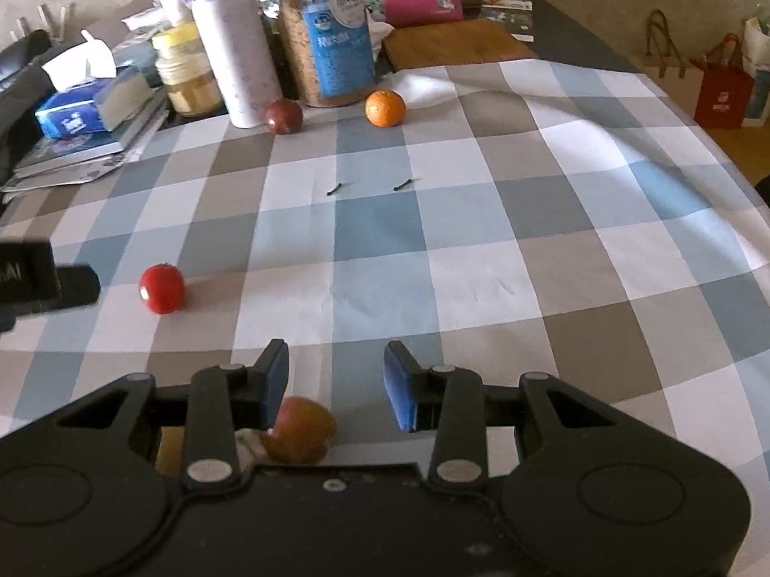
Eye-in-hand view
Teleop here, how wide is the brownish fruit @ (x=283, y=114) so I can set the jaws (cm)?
Around 3.6 cm

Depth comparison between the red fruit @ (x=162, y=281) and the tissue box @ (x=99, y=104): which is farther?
The tissue box

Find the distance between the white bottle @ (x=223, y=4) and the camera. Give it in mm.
Around 358 mm

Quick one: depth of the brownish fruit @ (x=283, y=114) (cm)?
Around 41.0 cm

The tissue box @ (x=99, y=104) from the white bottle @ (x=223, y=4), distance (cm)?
Around 23.7 cm

